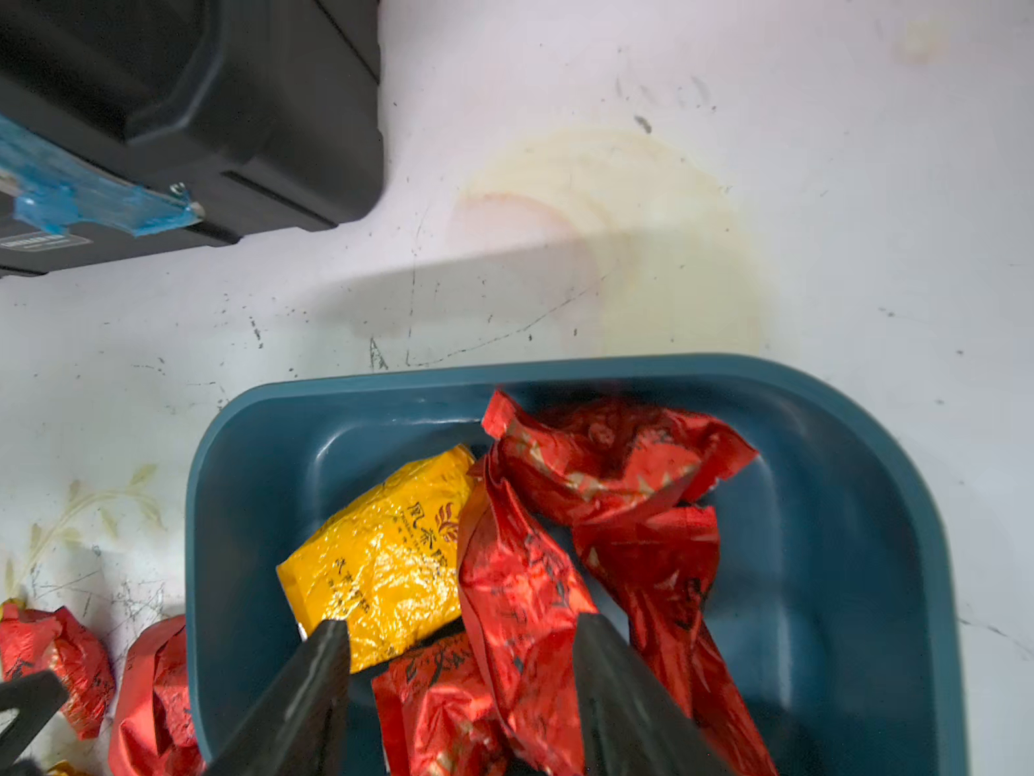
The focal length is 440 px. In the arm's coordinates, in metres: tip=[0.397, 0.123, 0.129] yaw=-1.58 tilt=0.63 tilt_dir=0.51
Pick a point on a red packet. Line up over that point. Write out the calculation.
Red packet: at (434, 703)
Going straight down, the gripper lands at: (509, 574)
Gap right in the picture ≈ -0.036 m
Gap up in the picture ≈ -0.057 m
Picture right, in the arm's axes = (cos(yaw), sin(yaw)) = (cos(-1.58), sin(-1.58)) = (-0.009, -1.000)
Picture up, in the arm's axes = (-sin(yaw), cos(yaw)) = (1.000, -0.009)
Move = gap right × picture right + gap up × picture up = -0.036 × (-0.009, -1.000) + (-0.057) × (1.000, -0.009) = (-0.057, 0.037) m
Goal = tip + move = (0.397, 0.123) + (-0.057, 0.037) = (0.340, 0.160) m
Distance to move = √((-0.057)² + 0.037²) = 0.068 m
Lined up to begin with (within 0.02 m)? 0.068 ≥ 0.02, so no
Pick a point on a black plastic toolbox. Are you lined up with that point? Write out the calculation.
Black plastic toolbox: at (219, 97)
Going straight down, the gripper lands at: (509, 574)
Gap right in the picture ≈ -0.072 m
Gap up in the picture ≈ 0.129 m
Picture right, in the arm's axes = (cos(yaw), sin(yaw)) = (cos(-1.58), sin(-1.58)) = (-0.009, -1.000)
Picture up, in the arm's axes = (-sin(yaw), cos(yaw)) = (1.000, -0.009)
Move = gap right × picture right + gap up × picture up = -0.072 × (-0.009, -1.000) + 0.129 × (1.000, -0.009) = (0.130, 0.071) m
Goal = tip + move = (0.397, 0.123) + (0.130, 0.071) = (0.527, 0.194) m
Distance to move = √(0.130² + 0.071²) = 0.148 m
Lined up (within 0.02 m)? 0.148 ≥ 0.02, so no
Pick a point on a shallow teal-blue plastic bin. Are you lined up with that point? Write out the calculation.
Shallow teal-blue plastic bin: at (830, 615)
Going straight down, the gripper lands at: (509, 574)
Gap right in the picture ≈ 0.099 m
Gap up in the picture ≈ -0.016 m
Picture right, in the arm's axes = (cos(yaw), sin(yaw)) = (cos(-1.58), sin(-1.58)) = (-0.009, -1.000)
Picture up, in the arm's axes = (-sin(yaw), cos(yaw)) = (1.000, -0.009)
Move = gap right × picture right + gap up × picture up = 0.099 × (-0.009, -1.000) + (-0.016) × (1.000, -0.009) = (-0.017, -0.099) m
Goal = tip + move = (0.397, 0.123) + (-0.017, -0.099) = (0.380, 0.024) m
Distance to move = √((-0.017)² + (-0.099)²) = 0.100 m
Lined up (within 0.02 m)? 0.100 ≥ 0.02, so no
